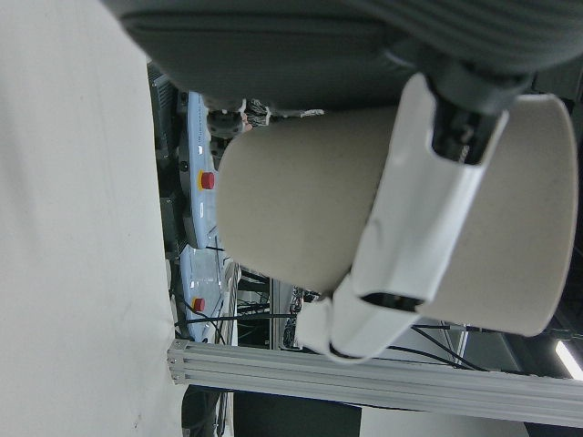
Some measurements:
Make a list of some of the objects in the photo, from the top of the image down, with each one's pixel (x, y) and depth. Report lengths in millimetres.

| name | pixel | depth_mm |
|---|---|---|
| red emergency stop button | [207, 178] | 687 |
| light blue machine | [202, 270] | 935 |
| red emergency stop button | [198, 304] | 899 |
| aluminum profile beam | [383, 383] | 610 |

